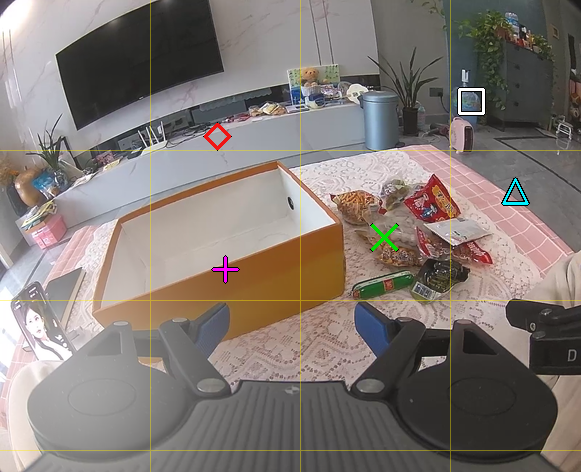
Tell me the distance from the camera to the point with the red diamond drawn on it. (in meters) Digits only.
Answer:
1.64
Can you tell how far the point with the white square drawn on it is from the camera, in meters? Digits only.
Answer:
1.73
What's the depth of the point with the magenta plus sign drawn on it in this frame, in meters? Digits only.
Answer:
0.26
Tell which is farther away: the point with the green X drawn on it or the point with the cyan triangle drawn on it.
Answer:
point with the cyan triangle drawn on it
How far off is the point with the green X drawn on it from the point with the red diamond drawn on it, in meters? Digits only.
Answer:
1.57
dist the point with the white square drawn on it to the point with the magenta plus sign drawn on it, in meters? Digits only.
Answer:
2.52
